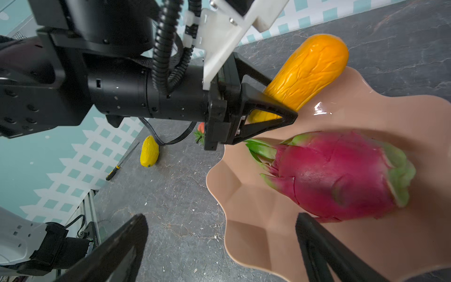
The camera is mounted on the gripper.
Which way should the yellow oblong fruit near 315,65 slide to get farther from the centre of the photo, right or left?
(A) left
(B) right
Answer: B
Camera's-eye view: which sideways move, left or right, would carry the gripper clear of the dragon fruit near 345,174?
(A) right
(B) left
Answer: B
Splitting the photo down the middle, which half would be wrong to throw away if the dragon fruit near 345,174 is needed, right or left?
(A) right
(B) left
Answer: A
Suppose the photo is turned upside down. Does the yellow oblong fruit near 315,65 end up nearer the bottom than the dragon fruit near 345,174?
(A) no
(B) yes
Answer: B
